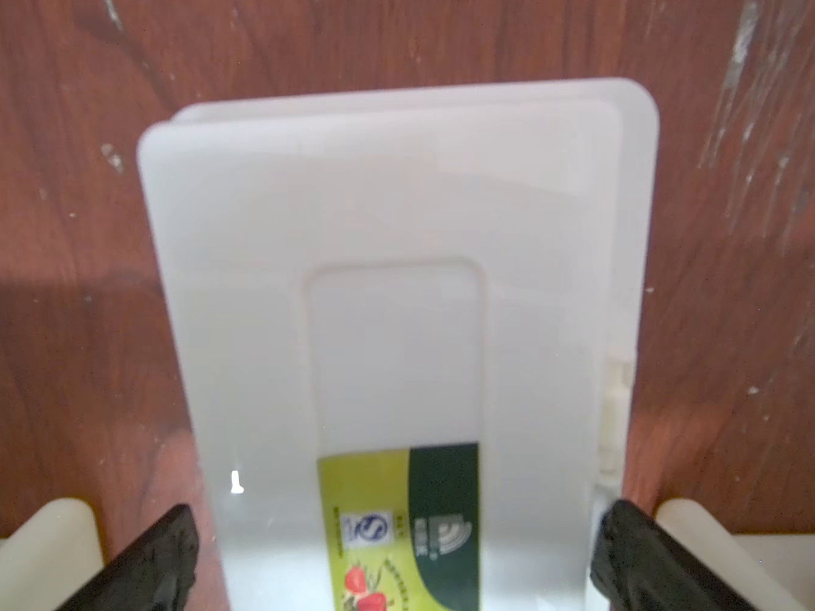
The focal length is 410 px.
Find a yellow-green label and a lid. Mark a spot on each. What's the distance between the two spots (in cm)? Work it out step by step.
Yellow-green label: pixel (400, 500), depth ≈ 9.0 cm
Lid: pixel (400, 245), depth ≈ 8.0 cm
Gap in the image plane ≈ 5.1 cm
Depth gap = 9.0 − 8.0 = 1.0 cm
Straight-line distance = √(gap in the image plane² + depth gap²) = √(5.1² + 1.0²) = 5.2 cm
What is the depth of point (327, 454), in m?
0.09
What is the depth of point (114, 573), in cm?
7.0
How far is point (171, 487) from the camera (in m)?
0.11
